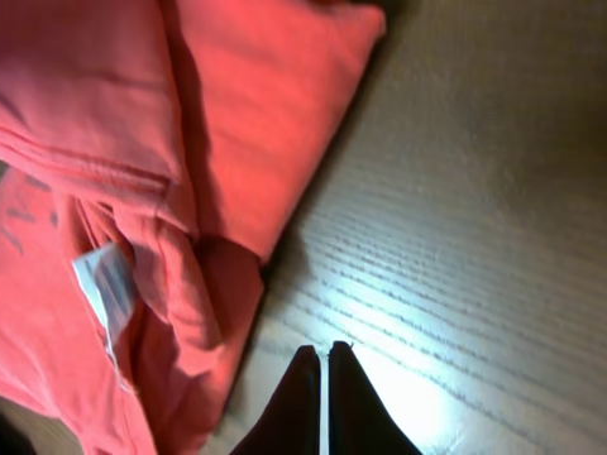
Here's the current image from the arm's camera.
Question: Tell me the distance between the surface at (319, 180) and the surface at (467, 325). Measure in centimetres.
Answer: The distance is about 8.9 centimetres.

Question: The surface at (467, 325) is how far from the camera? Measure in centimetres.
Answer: Roughly 16.5 centimetres from the viewpoint.

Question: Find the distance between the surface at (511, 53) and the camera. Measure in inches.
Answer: The surface at (511, 53) sits about 5.7 inches away.

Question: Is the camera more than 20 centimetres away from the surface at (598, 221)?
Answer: No.

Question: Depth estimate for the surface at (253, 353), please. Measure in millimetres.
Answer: Around 218 millimetres.

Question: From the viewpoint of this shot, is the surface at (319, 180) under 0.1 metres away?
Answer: No.

